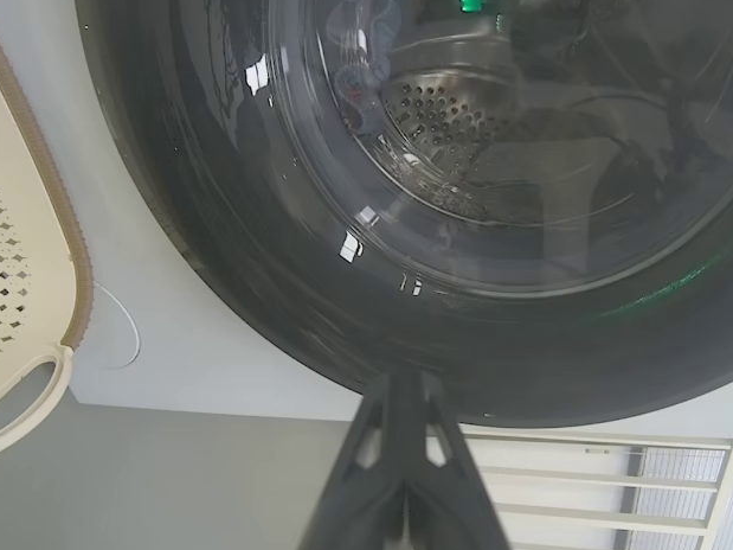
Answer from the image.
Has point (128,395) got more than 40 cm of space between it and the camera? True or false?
true
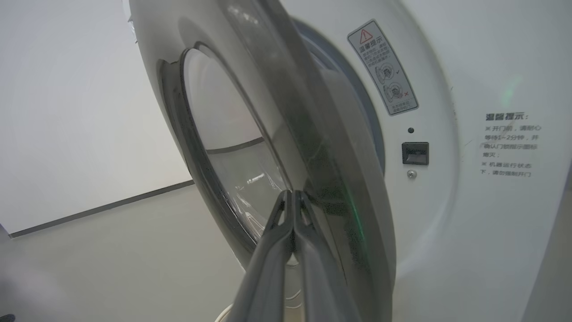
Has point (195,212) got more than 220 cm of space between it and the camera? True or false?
false
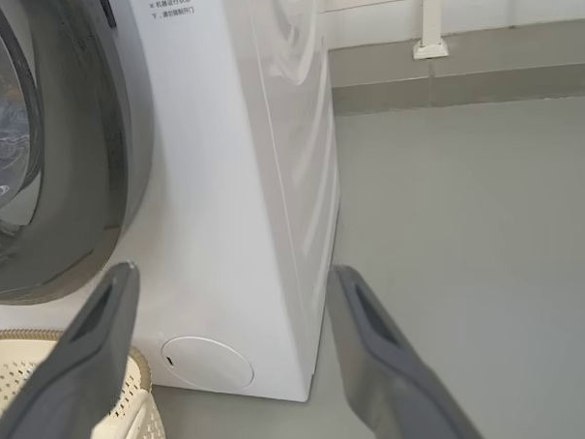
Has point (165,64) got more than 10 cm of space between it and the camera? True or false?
true
